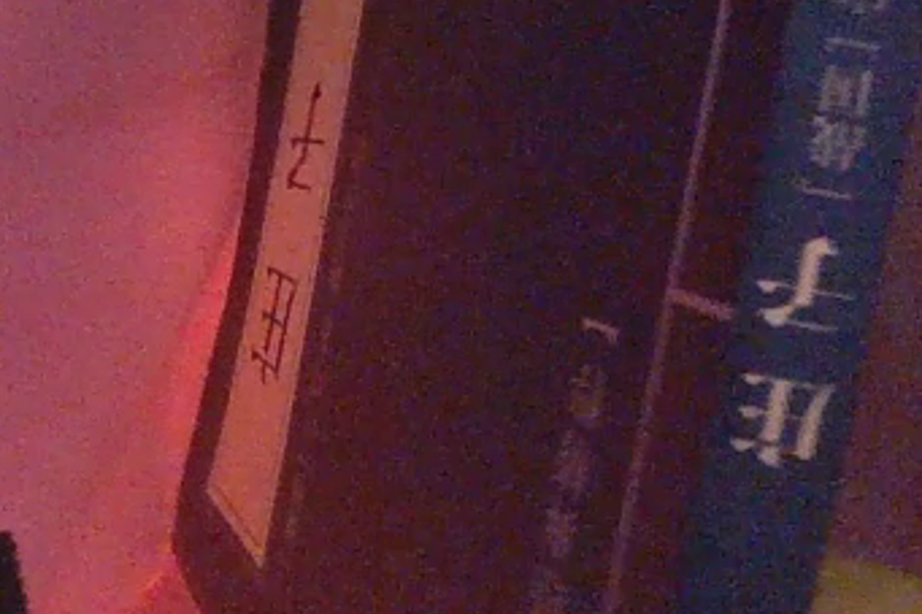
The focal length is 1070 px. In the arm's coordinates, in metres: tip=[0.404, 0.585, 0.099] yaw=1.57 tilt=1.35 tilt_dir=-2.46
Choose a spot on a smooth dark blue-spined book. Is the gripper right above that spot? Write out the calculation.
Smooth dark blue-spined book: at (525, 204)
Spot straight below the gripper: (416, 584)
Error right in the picture ≈ 0.022 m
Error up in the picture ≈ 0.029 m
Picture right, in the arm's axes = (cos(yaw), sin(yaw)) = (cos(1.57), sin(1.57)) = (0.001, 1.000)
Picture up, in the arm's axes = (-sin(yaw), cos(yaw)) = (-1.000, 0.001)
Move = error right * picture right + error up * picture up = 0.022 * (0.001, 1.000) + 0.029 * (-1.000, 0.001) = (-0.029, 0.022) m
Target = tip + move = (0.404, 0.585) + (-0.029, 0.022) = (0.375, 0.607) m
Distance to move = sqrt((-0.029)^2 + 0.022^2) = 0.036 m
Lined up (within 0.02 m)? 0.036 >= 0.02, so no
